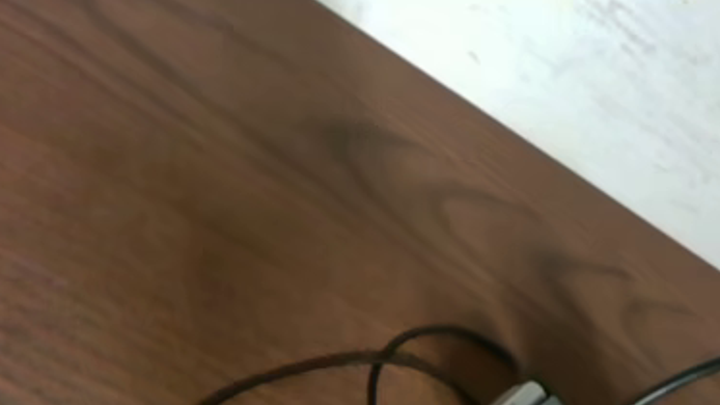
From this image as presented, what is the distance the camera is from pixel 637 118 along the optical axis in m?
0.478

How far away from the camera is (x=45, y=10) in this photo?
0.426 m

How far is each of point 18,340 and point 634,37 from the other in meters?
0.418

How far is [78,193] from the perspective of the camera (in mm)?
388

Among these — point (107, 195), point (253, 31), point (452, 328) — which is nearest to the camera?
point (107, 195)

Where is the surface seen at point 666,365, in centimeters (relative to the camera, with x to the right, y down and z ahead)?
(26.9, 14.2, 50.9)

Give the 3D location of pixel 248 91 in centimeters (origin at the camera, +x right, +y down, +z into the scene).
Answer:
(-7.4, -7.5, 45.7)

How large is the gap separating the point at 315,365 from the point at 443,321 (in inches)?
3.95

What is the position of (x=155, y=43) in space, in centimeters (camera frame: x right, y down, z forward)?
(-13.1, -10.3, 44.5)

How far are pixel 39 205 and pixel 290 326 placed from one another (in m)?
0.155

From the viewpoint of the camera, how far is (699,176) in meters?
0.497

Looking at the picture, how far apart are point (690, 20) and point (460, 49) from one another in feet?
0.555

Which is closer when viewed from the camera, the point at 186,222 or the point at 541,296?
the point at 186,222

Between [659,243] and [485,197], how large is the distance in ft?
0.643

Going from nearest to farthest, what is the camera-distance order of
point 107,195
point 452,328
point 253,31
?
1. point 107,195
2. point 452,328
3. point 253,31

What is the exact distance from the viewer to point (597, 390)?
0.471 meters

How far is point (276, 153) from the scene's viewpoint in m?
0.447

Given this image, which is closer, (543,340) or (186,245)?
(186,245)

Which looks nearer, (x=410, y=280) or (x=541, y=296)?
(x=410, y=280)

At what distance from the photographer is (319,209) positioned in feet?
1.450

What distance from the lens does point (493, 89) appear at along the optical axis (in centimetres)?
51.3

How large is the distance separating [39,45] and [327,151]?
0.599 feet

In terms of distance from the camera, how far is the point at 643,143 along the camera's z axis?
49.5 centimetres
